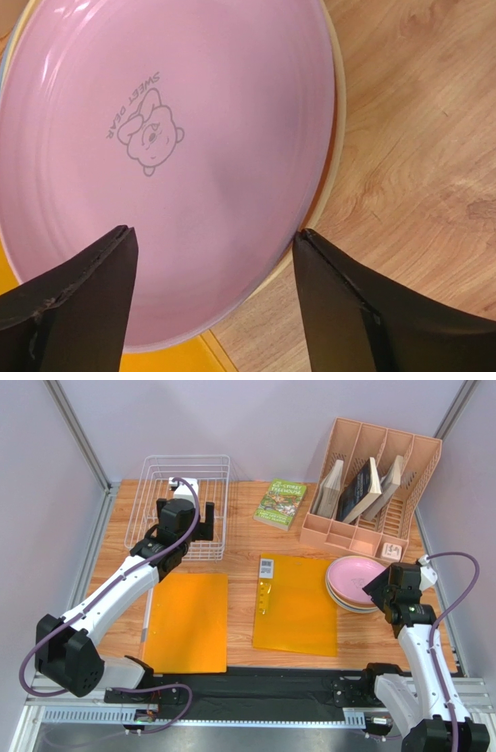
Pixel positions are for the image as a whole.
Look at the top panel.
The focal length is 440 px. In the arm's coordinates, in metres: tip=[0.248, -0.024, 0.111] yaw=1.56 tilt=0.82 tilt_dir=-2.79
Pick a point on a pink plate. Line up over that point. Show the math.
Pink plate: at (172, 65)
Where the gripper would land: (247, 213)
Offset right in the image: about -0.045 m
Offset up in the image: about 0.068 m
Image right, in the arm's axes = (cos(yaw), sin(yaw)) = (cos(1.56), sin(1.56)) = (0.011, 1.000)
Image up, in the arm's axes = (-sin(yaw), cos(yaw)) = (-1.000, 0.011)
Move = offset right * image right + offset up * image up = -0.045 * (0.011, 1.000) + 0.068 * (-1.000, 0.011) = (-0.068, -0.044) m
New position = tip + move = (0.248, -0.024) + (-0.068, -0.044) = (0.180, -0.068) m
Length of the move = sqrt((-0.068)^2 + (-0.044)^2) = 0.081 m
Lined up before the move (within 0.02 m)? 0.081 >= 0.02, so no
